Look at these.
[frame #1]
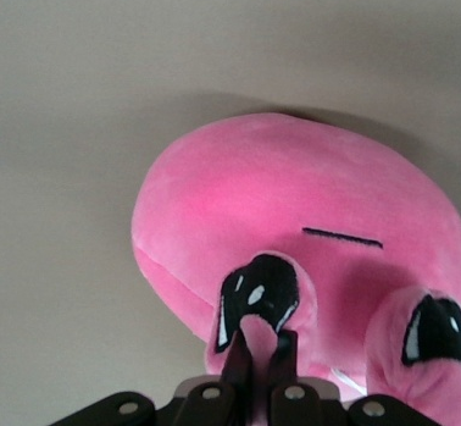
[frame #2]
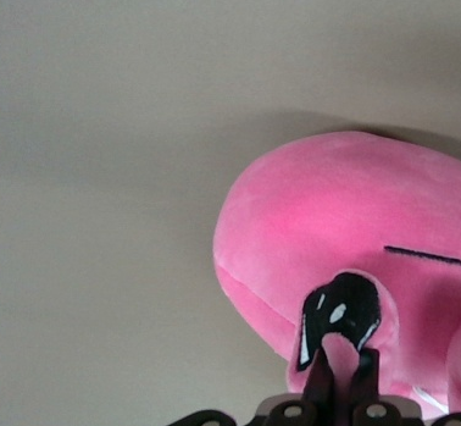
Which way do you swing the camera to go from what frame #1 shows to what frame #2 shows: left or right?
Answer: left
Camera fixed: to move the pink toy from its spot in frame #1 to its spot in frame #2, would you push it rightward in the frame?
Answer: yes
